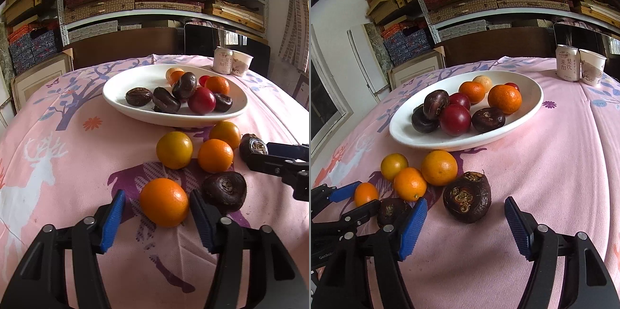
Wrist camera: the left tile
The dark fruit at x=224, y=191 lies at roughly eleven centimetres from the camera.
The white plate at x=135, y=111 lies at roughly sixteen centimetres from the camera.
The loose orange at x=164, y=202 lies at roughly ten centimetres from the camera.
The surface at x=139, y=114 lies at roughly sixteen centimetres from the camera.
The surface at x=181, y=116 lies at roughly fifteen centimetres from the camera.
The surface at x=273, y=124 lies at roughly twenty-one centimetres from the camera.
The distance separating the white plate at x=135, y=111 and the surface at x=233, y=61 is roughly forty-three centimetres.
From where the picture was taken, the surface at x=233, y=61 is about thirty-six centimetres away.
